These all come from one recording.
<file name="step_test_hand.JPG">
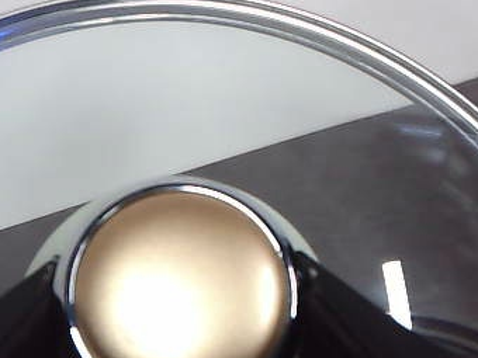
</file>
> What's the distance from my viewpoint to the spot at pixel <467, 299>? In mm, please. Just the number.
627
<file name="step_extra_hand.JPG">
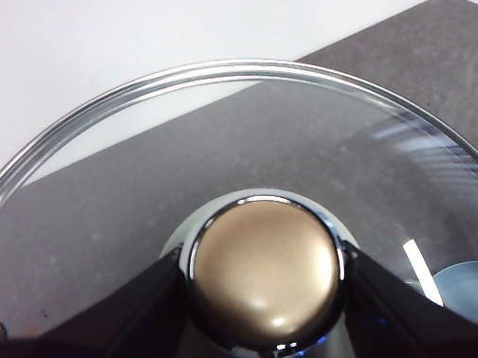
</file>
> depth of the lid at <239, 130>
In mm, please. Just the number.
791
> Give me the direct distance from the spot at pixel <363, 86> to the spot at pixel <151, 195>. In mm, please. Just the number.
548
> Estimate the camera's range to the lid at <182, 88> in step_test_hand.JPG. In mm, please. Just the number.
906
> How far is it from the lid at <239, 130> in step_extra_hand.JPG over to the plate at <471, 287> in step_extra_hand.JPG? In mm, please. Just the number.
453
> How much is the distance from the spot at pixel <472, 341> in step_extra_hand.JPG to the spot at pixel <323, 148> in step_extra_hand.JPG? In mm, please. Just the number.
678
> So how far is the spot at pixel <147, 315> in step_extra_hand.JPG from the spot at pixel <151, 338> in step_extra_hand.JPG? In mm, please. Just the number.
8
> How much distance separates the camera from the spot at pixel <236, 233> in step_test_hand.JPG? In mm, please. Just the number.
105
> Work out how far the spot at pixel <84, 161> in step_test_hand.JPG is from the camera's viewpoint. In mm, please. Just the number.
905
